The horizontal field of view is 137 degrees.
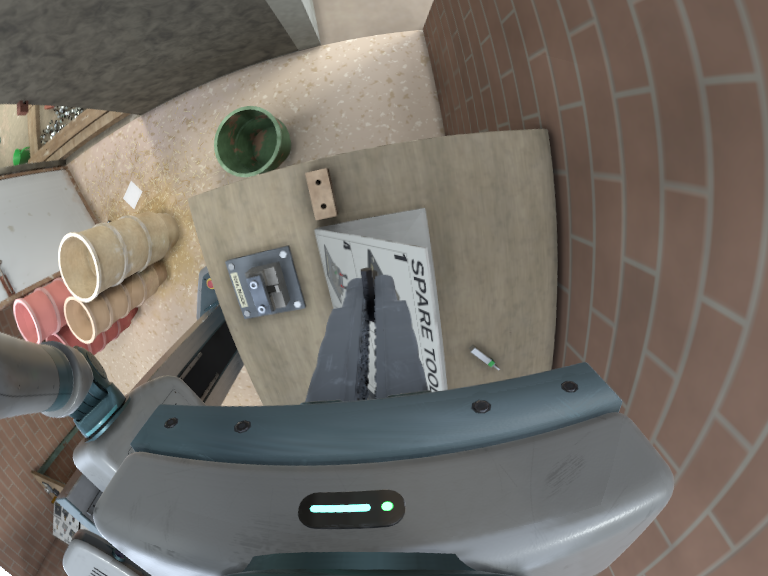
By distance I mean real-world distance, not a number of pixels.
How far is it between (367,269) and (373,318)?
29mm

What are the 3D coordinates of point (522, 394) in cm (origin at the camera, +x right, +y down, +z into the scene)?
(3.4, 2.6, 7.0)

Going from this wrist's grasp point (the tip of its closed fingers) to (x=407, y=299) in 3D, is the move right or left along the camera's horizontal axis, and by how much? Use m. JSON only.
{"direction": "right", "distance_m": 0.033}

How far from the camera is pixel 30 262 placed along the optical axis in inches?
30.98

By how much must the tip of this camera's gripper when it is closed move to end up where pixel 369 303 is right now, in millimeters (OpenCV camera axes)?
(-1, 5, -31)

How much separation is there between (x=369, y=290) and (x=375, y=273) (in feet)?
0.29

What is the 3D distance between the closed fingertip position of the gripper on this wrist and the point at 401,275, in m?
0.13

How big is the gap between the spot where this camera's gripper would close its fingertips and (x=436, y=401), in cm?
13.8

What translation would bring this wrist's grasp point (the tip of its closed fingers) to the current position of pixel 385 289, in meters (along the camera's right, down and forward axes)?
(0.008, -0.003, -0.030)

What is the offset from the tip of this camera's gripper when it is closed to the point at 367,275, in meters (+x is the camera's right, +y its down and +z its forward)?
(-0.001, -0.011, -0.037)

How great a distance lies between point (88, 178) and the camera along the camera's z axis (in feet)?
3.95

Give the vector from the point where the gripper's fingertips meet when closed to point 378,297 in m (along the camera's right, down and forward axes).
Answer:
(0.005, 0.001, -0.039)

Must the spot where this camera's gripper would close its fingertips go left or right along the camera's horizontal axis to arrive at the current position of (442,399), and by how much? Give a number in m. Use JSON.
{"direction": "right", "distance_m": 0.022}

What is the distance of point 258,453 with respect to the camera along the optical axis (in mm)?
61

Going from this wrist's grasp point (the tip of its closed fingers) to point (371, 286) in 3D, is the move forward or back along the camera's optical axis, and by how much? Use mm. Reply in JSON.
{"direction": "back", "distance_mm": 34}

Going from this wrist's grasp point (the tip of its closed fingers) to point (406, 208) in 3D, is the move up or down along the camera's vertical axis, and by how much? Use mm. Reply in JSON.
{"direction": "up", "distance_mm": 139}

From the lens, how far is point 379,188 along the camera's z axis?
519 mm

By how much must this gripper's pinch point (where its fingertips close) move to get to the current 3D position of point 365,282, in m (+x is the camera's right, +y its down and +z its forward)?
(-0.003, -0.007, -0.035)

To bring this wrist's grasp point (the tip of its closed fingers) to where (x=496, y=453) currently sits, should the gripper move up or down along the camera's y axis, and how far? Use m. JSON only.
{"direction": "down", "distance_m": 0.029}
